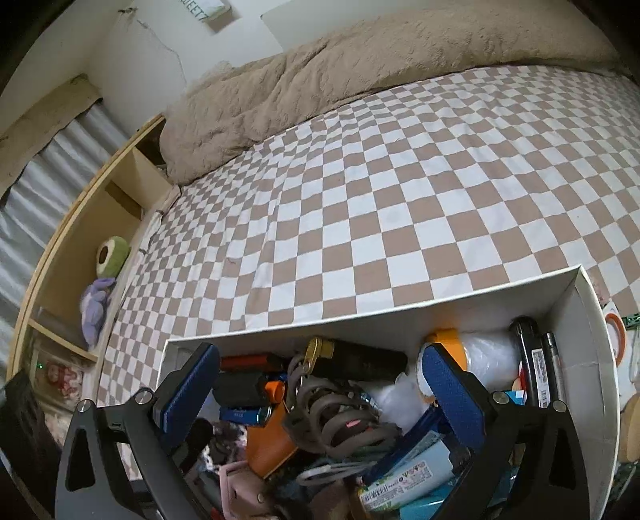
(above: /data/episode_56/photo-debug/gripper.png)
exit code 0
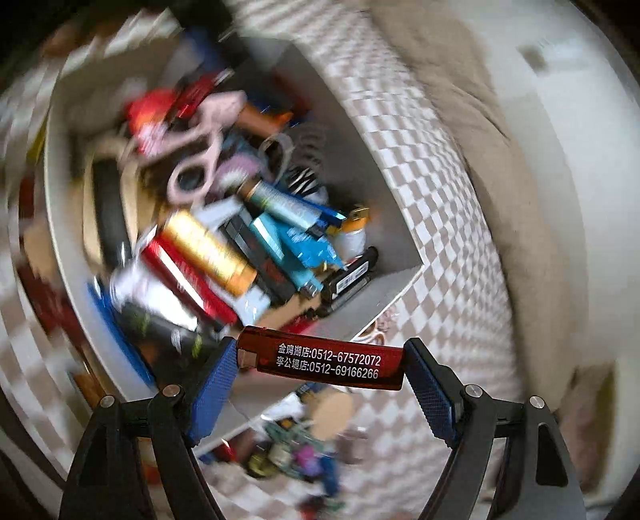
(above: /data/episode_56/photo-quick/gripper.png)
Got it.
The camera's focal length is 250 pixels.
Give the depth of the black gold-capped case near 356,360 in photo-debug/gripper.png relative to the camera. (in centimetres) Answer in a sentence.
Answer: The black gold-capped case near 356,360 in photo-debug/gripper.png lies at roughly 14.6 cm from the camera.
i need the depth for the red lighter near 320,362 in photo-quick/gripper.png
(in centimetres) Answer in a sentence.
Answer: Seen from the camera, the red lighter near 320,362 in photo-quick/gripper.png lies at a depth of 10.5 cm.
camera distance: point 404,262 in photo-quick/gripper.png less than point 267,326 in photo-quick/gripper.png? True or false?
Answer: False
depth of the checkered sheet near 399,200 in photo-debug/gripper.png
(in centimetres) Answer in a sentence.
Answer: The checkered sheet near 399,200 in photo-debug/gripper.png lies at roughly 29.7 cm from the camera.
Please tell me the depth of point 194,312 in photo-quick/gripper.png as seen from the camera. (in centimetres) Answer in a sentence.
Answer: Relative to the camera, point 194,312 in photo-quick/gripper.png sits at a depth of 14.9 cm.
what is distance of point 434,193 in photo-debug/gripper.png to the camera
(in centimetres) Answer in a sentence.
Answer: The range from the camera to point 434,193 in photo-debug/gripper.png is 27.4 cm.
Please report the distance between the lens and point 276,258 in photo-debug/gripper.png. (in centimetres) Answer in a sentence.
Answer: From the lens, point 276,258 in photo-debug/gripper.png is about 35.4 cm away.
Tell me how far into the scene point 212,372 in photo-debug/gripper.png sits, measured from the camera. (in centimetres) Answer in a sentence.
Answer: Point 212,372 in photo-debug/gripper.png sits 9.7 cm from the camera.
